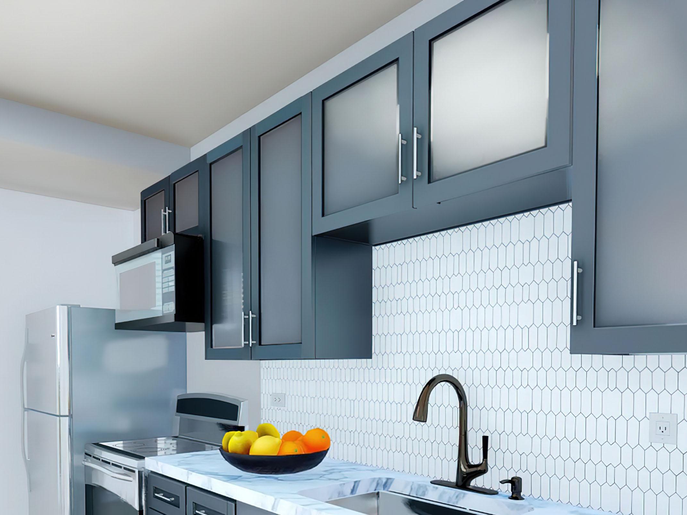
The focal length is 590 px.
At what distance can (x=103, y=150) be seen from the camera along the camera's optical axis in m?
3.40

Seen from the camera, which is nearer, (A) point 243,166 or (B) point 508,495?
(B) point 508,495

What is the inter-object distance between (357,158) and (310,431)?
3.30ft

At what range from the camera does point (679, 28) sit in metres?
1.17

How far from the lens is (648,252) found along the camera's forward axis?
1190 mm

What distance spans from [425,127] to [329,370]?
1252 millimetres

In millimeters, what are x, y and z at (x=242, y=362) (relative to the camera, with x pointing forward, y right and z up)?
(3224, -550, -574)

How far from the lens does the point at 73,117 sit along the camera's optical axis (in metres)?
3.29

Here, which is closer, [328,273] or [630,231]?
[630,231]

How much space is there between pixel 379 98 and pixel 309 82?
1052mm

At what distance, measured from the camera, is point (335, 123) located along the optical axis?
2094 mm

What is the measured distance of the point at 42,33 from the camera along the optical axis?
243 centimetres

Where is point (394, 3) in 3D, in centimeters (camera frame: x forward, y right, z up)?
(226, 19, 97)

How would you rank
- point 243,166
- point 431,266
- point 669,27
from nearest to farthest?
point 669,27 < point 431,266 < point 243,166

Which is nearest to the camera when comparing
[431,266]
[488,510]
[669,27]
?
[669,27]

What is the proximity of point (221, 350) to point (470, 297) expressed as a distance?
1240 mm

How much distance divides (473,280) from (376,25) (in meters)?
1.16

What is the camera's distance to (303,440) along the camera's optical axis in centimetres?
212

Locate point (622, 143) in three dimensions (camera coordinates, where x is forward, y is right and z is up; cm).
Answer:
(124, 59, 24)

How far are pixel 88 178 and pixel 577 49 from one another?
10.4ft

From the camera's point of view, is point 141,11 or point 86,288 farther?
point 86,288

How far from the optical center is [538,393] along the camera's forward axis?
1747 mm

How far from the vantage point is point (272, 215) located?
7.91ft
